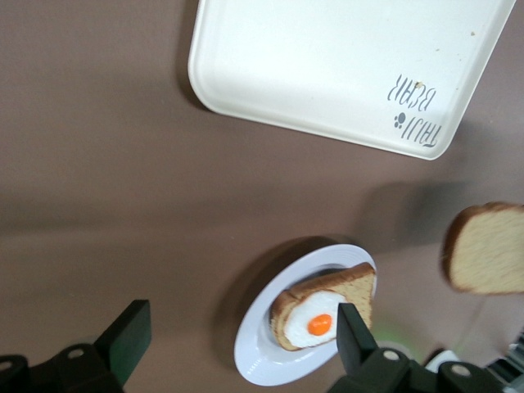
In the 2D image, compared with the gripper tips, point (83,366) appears lower.
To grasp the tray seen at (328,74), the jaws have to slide right.
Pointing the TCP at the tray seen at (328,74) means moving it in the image up.
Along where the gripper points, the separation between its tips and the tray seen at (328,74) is 157 millimeters.
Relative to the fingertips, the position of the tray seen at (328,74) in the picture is higher.
